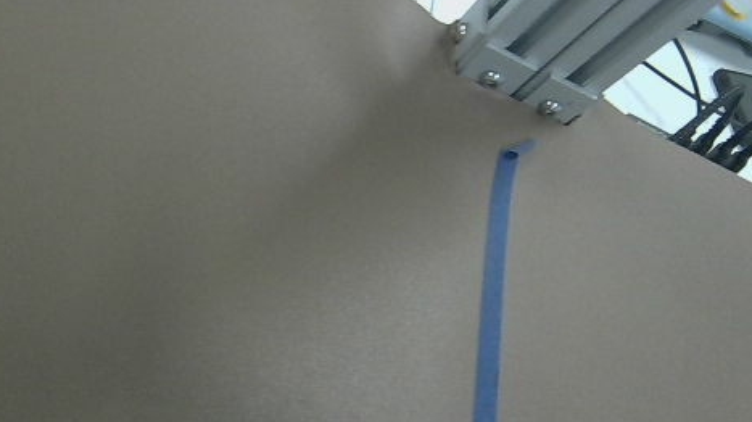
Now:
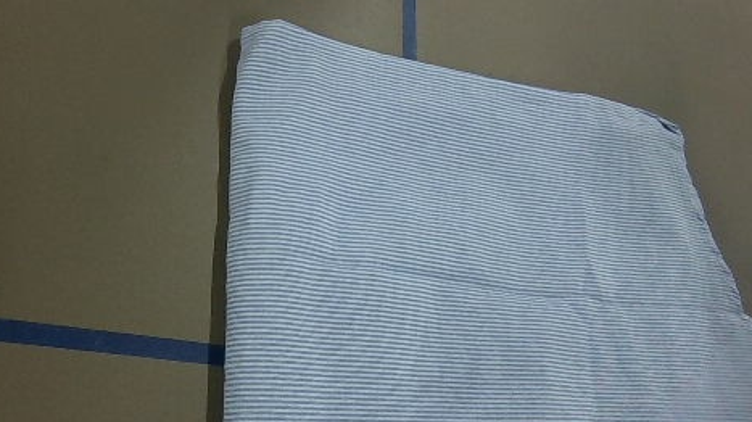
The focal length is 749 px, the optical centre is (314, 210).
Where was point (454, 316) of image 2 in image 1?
out of view
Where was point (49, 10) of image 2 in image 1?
out of view
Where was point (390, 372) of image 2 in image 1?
out of view
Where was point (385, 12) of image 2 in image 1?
[446, 400]
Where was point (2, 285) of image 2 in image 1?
out of view
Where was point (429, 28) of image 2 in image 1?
out of view
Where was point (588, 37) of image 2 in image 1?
out of view
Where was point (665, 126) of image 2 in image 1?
out of view
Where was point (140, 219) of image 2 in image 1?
out of view
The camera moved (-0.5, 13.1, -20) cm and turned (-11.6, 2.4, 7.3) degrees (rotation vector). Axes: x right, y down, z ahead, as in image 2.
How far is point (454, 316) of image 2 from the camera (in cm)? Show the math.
In image 1: out of view, so can't triangulate
Depth by eye: about 41.7 cm
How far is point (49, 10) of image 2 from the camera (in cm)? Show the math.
In image 1: out of view, so can't triangulate
Depth by eye: about 37.8 cm
